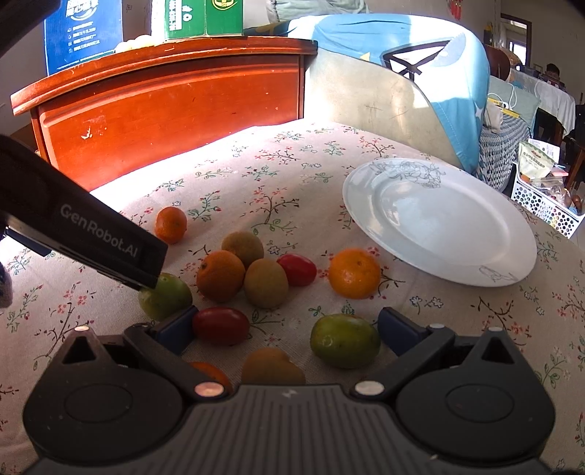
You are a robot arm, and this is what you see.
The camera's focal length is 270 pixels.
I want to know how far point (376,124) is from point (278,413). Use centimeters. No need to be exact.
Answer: I get 44 cm.
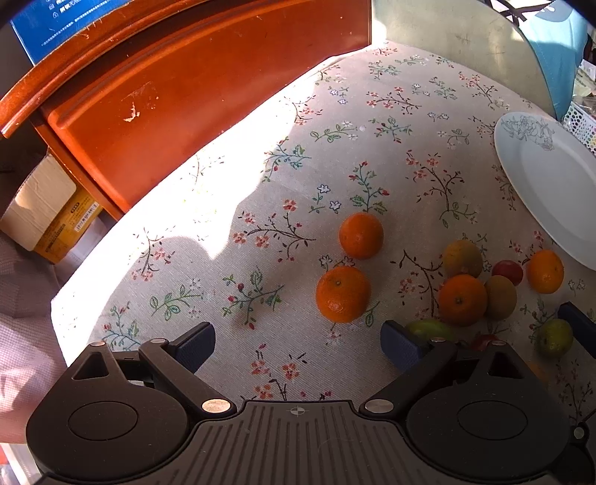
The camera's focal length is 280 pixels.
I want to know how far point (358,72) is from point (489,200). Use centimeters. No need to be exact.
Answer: I get 22 cm.
